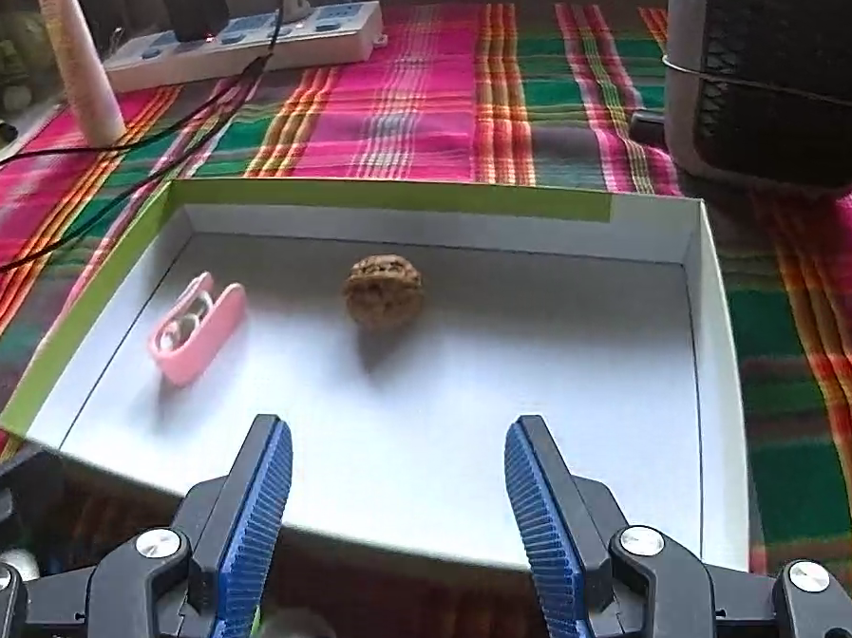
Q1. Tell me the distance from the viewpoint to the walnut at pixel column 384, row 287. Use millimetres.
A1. It's about 214 millimetres away.

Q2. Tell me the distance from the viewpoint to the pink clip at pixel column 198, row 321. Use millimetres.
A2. It's about 227 millimetres away.

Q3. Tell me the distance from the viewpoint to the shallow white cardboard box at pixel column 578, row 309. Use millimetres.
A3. It's about 219 millimetres away.

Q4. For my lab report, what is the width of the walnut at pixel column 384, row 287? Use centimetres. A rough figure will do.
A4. Approximately 3 centimetres.

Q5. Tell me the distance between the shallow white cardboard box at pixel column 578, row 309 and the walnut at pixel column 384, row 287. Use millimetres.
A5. Best guess: 76 millimetres.

